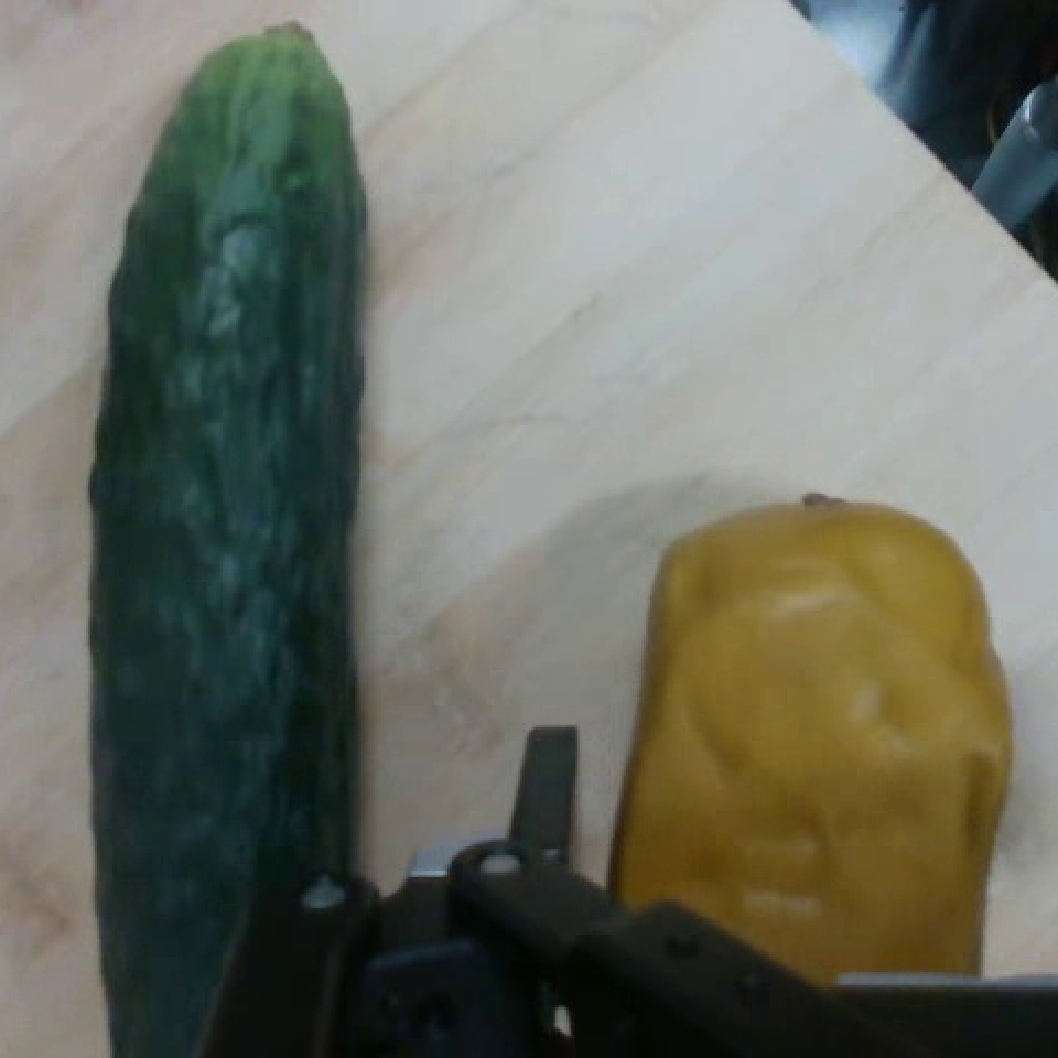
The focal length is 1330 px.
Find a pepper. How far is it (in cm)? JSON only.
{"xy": [814, 787], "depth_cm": 17.8}
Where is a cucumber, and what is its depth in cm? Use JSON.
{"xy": [221, 490], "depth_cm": 18.6}
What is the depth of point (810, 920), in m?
0.178
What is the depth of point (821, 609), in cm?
18.4
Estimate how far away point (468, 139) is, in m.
0.238
